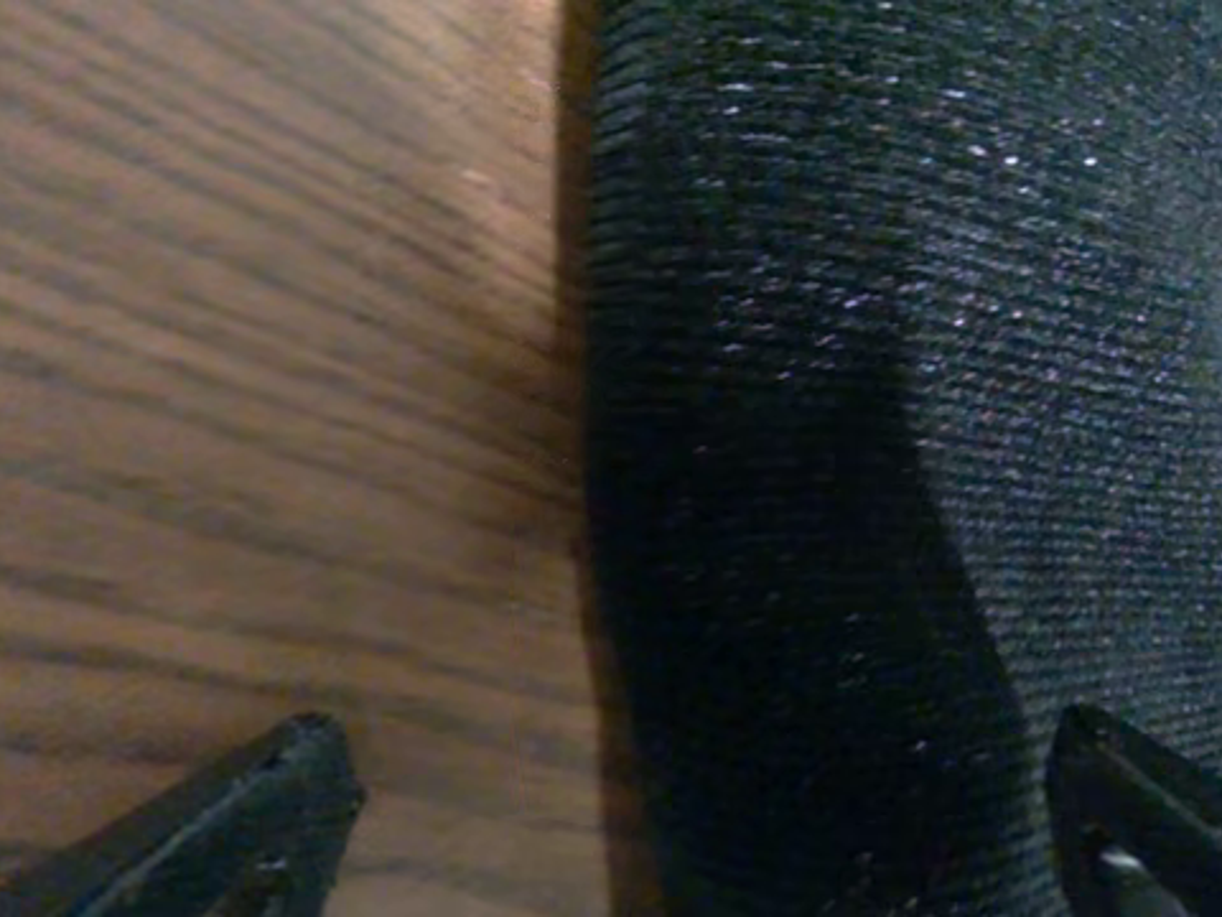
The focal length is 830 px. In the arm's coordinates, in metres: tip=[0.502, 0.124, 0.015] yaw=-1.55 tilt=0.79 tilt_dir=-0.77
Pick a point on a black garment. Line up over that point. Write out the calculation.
Black garment: at (1037, 322)
Spot straight below the gripper: (555, 705)
Error right in the image ≈ 0.067 m
Error up in the image ≈ 0.059 m
Image right, in the arm's axes = (cos(yaw), sin(yaw)) = (cos(-1.55), sin(-1.55)) = (0.021, -1.000)
Image up, in the arm's axes = (-sin(yaw), cos(yaw)) = (1.000, 0.021)
Move = error right × image right + error up × image up = 0.067 × (0.021, -1.000) + 0.059 × (1.000, 0.021) = (0.060, -0.066) m
Goal = tip + move = (0.502, 0.124) + (0.060, -0.066) = (0.562, 0.058) m
Length of the move = √(0.060² + (-0.066)²) = 0.089 m
Lined up to begin with (within 0.02 m)? 0.089 ≥ 0.02, so no
